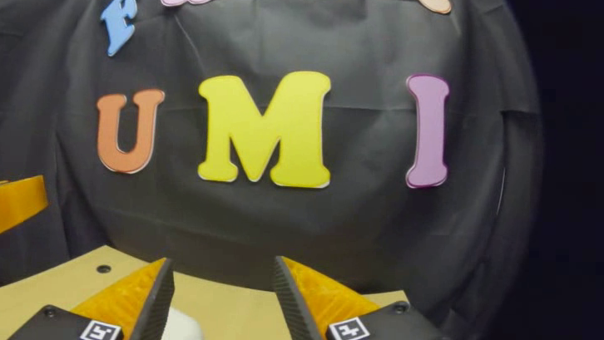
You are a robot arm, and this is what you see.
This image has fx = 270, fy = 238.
Q: How far does the table at (248,315) lie from the point of view of this shot? [cm]
A: 58.4
Q: How much distance lies between the table at (248,315) and point (376,245), point to point? [cm]
A: 38.5
Q: Who's farther from the camera here, point (198,312) or point (376,245)?
A: point (376,245)
